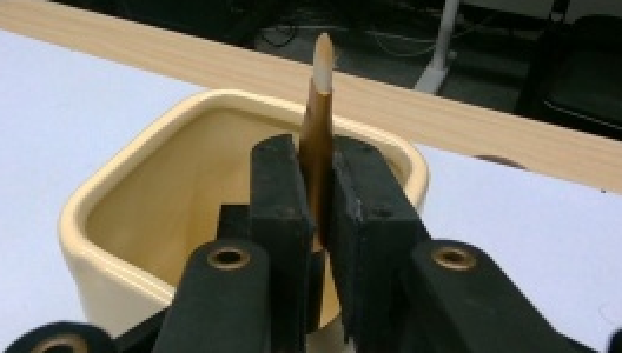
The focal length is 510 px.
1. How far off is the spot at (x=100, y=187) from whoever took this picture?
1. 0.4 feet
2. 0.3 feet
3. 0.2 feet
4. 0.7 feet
1
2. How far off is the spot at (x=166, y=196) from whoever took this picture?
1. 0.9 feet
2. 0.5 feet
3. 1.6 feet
2
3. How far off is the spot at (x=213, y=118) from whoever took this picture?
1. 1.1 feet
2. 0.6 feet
2
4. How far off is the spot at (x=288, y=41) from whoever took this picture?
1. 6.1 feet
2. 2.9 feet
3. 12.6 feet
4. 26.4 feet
1
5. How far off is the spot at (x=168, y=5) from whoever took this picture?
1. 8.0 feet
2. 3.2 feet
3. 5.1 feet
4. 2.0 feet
3
